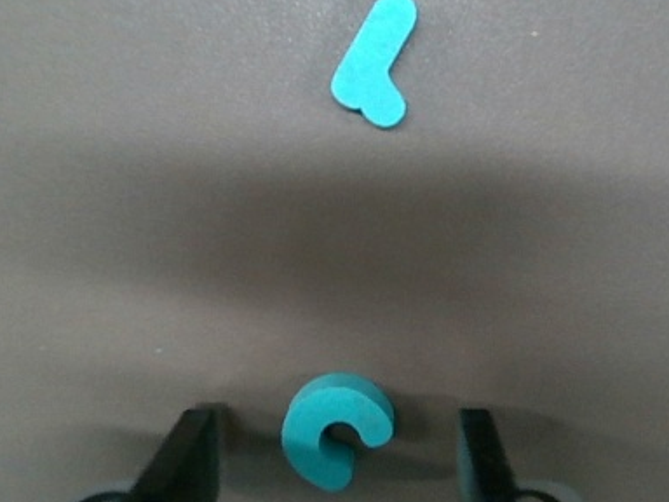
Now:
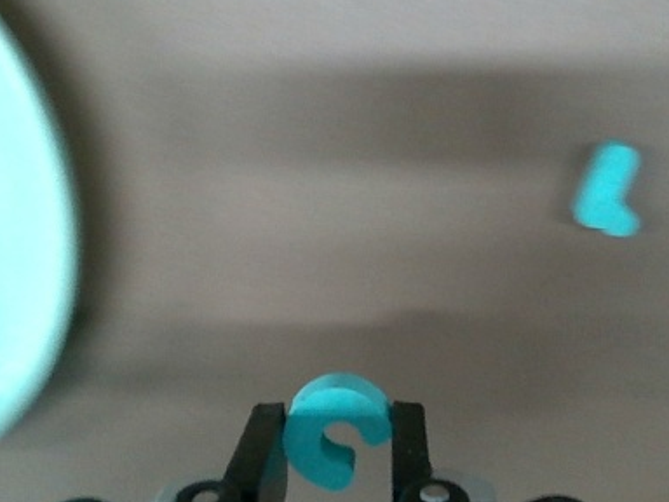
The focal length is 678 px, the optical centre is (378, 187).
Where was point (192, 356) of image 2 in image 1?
out of view
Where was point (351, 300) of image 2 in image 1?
[7, 163]
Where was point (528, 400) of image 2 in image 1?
[236, 352]
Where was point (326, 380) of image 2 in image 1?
moved
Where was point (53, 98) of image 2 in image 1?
out of view
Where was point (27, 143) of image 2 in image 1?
out of view
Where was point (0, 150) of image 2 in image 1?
out of view
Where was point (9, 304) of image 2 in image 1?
out of view
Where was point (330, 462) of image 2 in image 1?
moved
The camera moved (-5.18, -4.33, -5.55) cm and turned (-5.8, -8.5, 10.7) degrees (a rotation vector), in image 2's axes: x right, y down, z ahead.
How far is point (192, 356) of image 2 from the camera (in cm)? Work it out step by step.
Same point in image 1: out of view, so can't triangulate
Depth by eye ≈ 22.3 cm
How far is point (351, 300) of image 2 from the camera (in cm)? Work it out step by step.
Same point in image 1: (7, 163)
Lens distortion: small
With the camera's turn undone = (7, 163) rotated by (5.8, 8.5, -10.7) degrees = (123, 154)
Shift in x = 123 − 351 = -228 px
Pixels from centre = 123 − 378 = -255 px
Depth = (focal length × move right − pixels from centre × move ahead) / shift = (678 × (-5.18) − (-255) × (-5.55)) / (-228) = (-3512.04 − 1415.25) / (-228) = -4927.29 / (-228) = 21.6 cm
